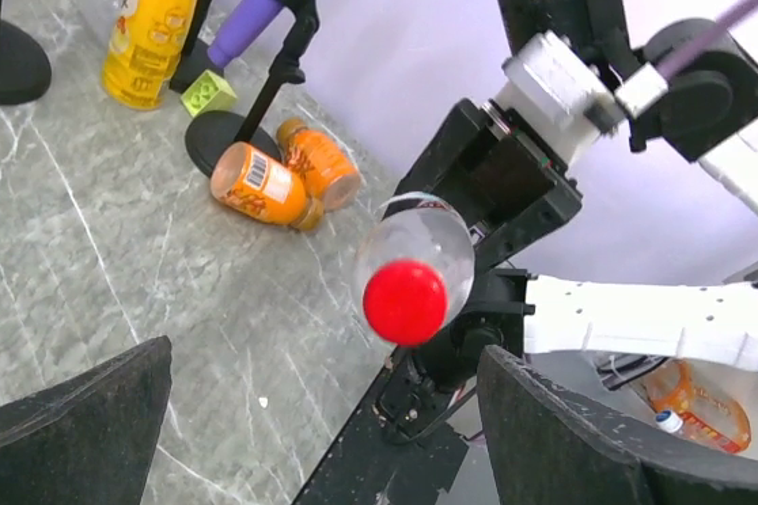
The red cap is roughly 0.031 meters across.
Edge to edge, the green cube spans 0.057 meters.
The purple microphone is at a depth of 0.485 meters.
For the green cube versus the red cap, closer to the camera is the red cap.
